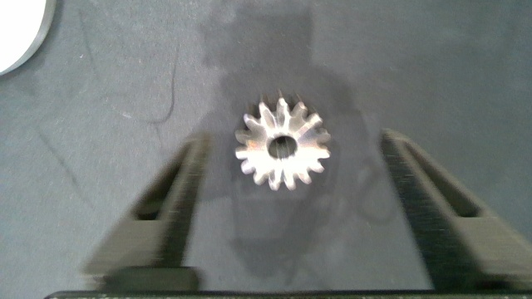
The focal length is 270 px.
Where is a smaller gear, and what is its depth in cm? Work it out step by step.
Location: (285, 137)
Edge pixels: (257, 119), (309, 174)
Apparent size = sqrt((309 - 257)**2 + (174 - 119)**2) = 76 px
True size ~ 4.1 cm
Depth = focal length * true size / apparent size = 270 * 4.1 / 76 = 14.6 cm
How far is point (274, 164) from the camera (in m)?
0.144
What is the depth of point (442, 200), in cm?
8.4
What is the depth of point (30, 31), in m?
0.137
